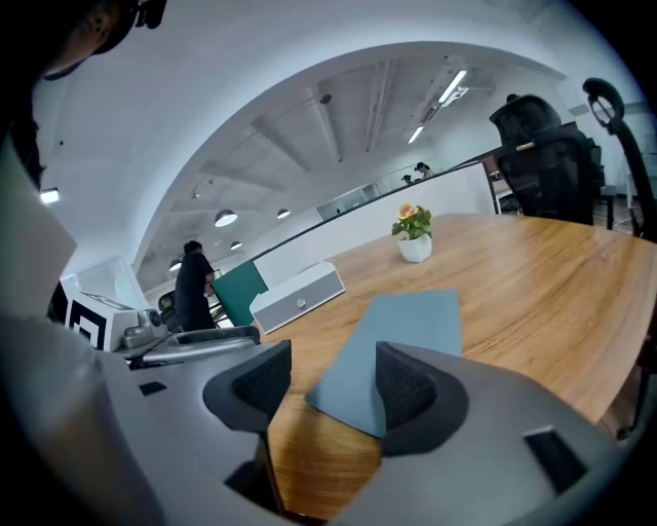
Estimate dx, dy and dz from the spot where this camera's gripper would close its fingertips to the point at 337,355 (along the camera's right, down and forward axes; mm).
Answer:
(15, 82, 108)

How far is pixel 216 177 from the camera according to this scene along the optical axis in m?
3.04

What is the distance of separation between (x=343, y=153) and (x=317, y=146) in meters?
1.21

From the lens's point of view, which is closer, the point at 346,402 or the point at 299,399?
the point at 346,402

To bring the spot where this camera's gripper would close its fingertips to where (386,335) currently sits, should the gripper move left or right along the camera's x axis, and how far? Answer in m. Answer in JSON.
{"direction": "right", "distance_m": 0.085}

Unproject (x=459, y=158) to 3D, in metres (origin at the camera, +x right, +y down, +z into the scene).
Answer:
(3.797, -3.210, 3.288)

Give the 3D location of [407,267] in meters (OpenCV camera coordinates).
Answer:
(0.203, 0.004, 0.396)

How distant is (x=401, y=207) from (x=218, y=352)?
43.2 centimetres

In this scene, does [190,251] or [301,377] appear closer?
[301,377]

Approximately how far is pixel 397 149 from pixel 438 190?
5450mm

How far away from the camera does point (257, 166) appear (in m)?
3.64

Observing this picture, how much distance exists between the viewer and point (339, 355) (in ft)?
0.69

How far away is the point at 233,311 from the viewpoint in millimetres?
1351

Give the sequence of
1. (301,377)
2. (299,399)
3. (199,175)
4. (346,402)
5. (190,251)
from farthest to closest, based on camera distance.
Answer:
(199,175), (190,251), (301,377), (299,399), (346,402)

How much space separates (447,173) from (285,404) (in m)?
1.25

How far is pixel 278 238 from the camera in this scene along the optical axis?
581.1cm

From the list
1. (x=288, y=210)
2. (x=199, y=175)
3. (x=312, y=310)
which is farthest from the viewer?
(x=288, y=210)

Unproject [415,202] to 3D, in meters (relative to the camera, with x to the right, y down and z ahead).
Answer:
(0.512, -0.391, 0.852)

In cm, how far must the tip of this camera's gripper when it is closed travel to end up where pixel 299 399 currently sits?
13.9

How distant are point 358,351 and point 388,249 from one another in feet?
1.69

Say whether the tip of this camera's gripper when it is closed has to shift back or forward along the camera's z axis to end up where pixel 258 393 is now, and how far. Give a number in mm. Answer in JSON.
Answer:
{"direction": "back", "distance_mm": 51}

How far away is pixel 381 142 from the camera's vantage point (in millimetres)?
4493

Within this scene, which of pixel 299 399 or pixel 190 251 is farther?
pixel 190 251

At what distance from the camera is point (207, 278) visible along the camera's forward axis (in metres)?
1.28

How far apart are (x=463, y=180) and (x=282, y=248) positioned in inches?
51.61

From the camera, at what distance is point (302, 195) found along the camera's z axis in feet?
17.59

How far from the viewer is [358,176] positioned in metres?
5.00
